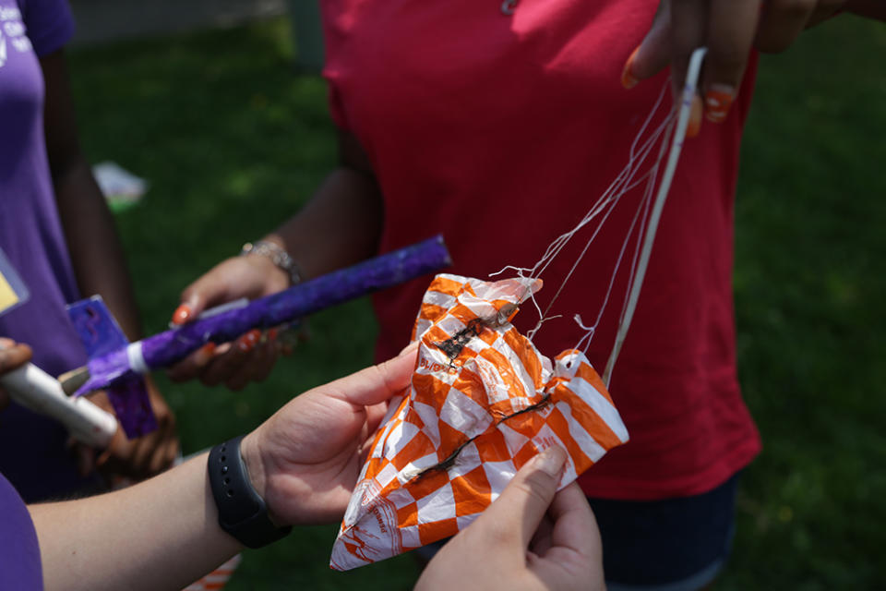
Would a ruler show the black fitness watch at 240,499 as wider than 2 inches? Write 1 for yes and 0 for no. 0
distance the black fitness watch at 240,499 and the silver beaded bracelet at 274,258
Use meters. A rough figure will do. 0.27 meters
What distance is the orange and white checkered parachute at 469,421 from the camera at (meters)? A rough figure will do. 0.57 meters
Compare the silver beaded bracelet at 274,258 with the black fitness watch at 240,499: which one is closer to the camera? the black fitness watch
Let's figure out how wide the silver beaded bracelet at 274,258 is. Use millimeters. 14 millimeters
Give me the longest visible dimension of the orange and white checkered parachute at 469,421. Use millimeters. 206 millimeters
